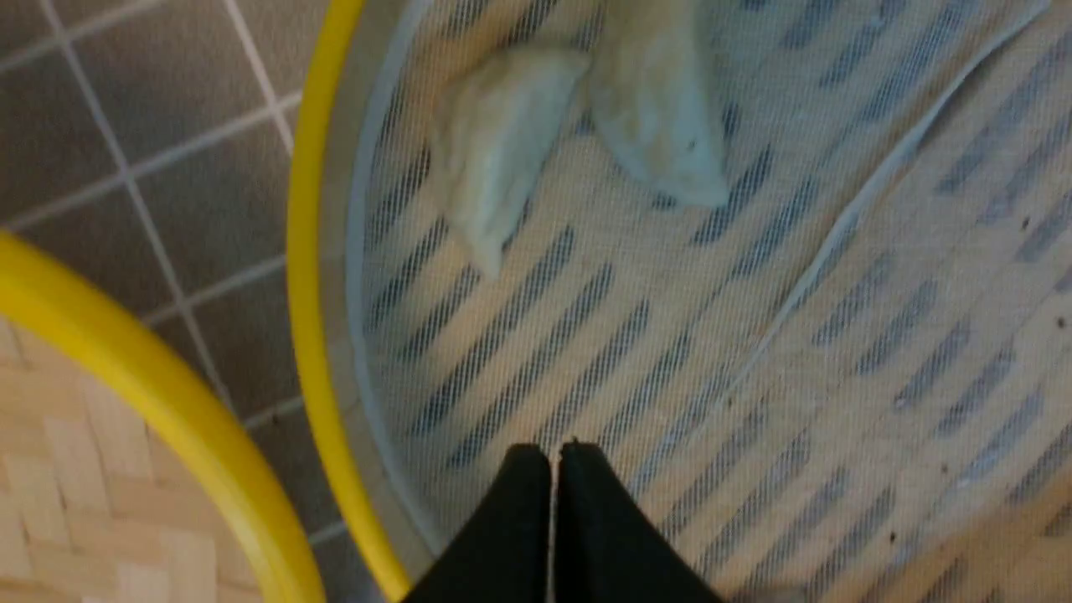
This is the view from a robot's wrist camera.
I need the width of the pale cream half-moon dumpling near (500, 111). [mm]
29 millimeters
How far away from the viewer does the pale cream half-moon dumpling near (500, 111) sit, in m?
0.185 meters
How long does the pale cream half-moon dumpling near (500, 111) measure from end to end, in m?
0.050 meters
